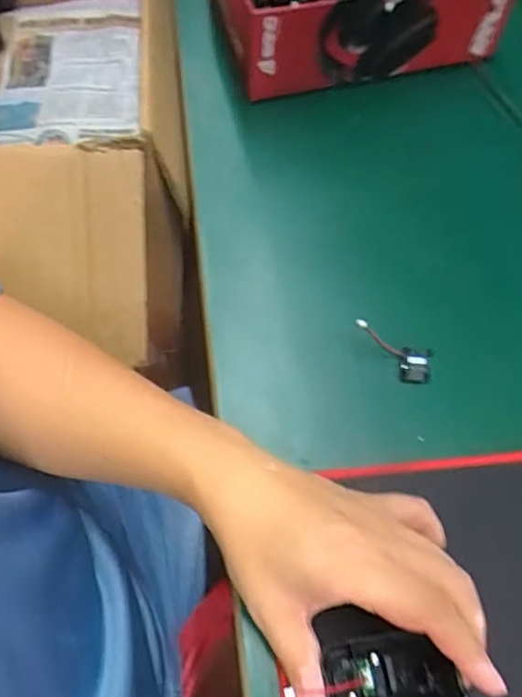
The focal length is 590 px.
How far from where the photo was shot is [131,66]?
0.623m

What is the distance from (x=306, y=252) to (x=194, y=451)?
0.200m

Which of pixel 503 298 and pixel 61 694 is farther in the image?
pixel 503 298

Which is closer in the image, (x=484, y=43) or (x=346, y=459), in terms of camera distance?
(x=346, y=459)

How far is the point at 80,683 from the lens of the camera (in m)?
0.336

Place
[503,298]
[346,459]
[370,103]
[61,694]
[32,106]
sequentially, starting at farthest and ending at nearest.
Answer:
[32,106] > [370,103] > [503,298] > [346,459] > [61,694]

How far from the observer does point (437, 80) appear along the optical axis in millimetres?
530

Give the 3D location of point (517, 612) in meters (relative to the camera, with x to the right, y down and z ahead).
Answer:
(0.159, 0.164, 0.389)

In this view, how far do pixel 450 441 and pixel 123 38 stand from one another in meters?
0.554

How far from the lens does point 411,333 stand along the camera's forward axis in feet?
1.461

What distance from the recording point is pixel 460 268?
46.2 centimetres

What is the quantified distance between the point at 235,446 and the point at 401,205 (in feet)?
0.794

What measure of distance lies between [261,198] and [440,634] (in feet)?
1.167

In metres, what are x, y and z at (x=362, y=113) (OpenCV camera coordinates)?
(0.089, -0.207, 0.515)

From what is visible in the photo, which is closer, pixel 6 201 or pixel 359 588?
pixel 359 588

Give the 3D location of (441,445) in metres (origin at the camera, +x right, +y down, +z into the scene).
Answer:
(0.120, 0.064, 0.408)

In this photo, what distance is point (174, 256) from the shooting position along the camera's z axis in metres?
0.562

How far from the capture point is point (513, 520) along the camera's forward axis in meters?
0.403

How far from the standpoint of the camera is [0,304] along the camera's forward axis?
370 millimetres

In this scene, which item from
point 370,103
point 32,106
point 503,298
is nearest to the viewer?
point 503,298

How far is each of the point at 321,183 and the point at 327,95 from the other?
10.1 centimetres

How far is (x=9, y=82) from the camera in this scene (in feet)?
2.056

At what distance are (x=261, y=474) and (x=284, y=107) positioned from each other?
0.349m
